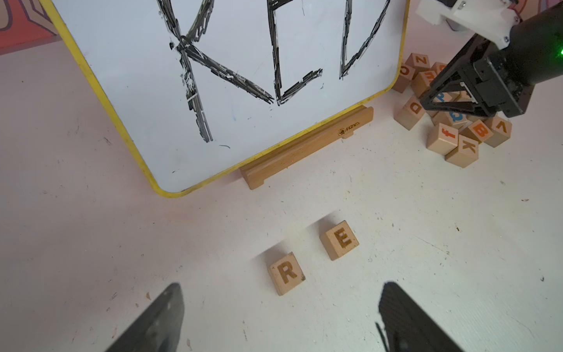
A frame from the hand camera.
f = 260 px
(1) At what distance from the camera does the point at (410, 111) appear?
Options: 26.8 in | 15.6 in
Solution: 15.6 in
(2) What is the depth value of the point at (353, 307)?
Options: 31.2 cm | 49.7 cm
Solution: 31.2 cm
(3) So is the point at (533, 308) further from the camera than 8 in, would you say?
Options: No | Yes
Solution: Yes
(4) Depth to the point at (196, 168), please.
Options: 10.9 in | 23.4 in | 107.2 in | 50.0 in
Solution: 10.9 in
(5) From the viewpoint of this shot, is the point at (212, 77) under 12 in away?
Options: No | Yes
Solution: Yes
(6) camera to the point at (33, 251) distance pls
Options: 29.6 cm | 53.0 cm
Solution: 29.6 cm
